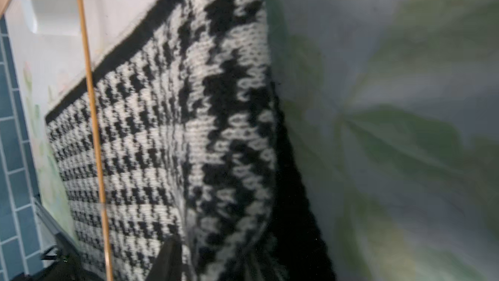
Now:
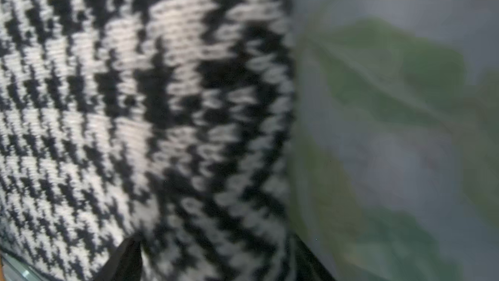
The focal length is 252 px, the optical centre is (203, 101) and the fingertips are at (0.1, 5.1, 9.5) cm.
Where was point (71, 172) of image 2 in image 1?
[179, 217]
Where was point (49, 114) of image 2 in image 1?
[162, 172]
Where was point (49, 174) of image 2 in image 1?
[160, 217]
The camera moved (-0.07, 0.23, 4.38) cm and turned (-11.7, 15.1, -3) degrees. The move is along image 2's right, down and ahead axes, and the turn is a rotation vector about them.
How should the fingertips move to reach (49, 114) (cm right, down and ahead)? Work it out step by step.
In image 1: (162, 172)
Lens distortion: small
Without the rotation = (162, 172) rotated by (11.7, -15.1, 3) degrees = (89, 118)
Shift in x = 89 - 49 = 40 px
Pixels from centre = 89 - 203 = -114 px
Depth = (focal length · move right - pixels from centre · move ahead) / shift = (252 · (-0.07) - (-114) · 4.38) / 40 = (-17.64 - (-499.32)) / 40 = 481.68 / 40 = 12.0 cm
Right of the camera = (x - centre x) · depth / focal length = (49 - 203) · 12.0 / 252 = -7.3 cm
Down from the camera = (y - centre y) · depth / focal length = (114 - 101) · 12.0 / 252 = 0.6 cm
From the fingertips = (right, down, depth) - fingertips = (-7.3, 0.6, 12.0) - (0.1, 5.1, 9.5) = (-7.4, -4.5, 2.5) cm
Is that point where the fingertips would close? no
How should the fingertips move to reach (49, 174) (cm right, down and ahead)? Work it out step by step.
In image 1: (160, 217)
Lens distortion: small
Without the rotation = (160, 217) rotated by (11.7, -15.1, 3) degrees = (87, 162)
Shift in x = 87 - 49 = 38 px
Pixels from centre = 87 - 203 = -116 px
Depth = (focal length · move right - pixels from centre · move ahead) / shift = (252 · (-0.07) - (-116) · 4.38) / 38 = (-17.64 - (-508.08)) / 38 = 490.44 / 38 = 12.9 cm
Right of the camera ≈ -7.9 cm
Down from the camera ≈ 3.4 cm
From the fingertips = (right, down, depth) - fingertips = (-7.9, 3.4, 12.9) - (0.1, 5.1, 9.5) = (-8.0, -1.7, 3.4) cm
Is that point where the fingertips would close? no
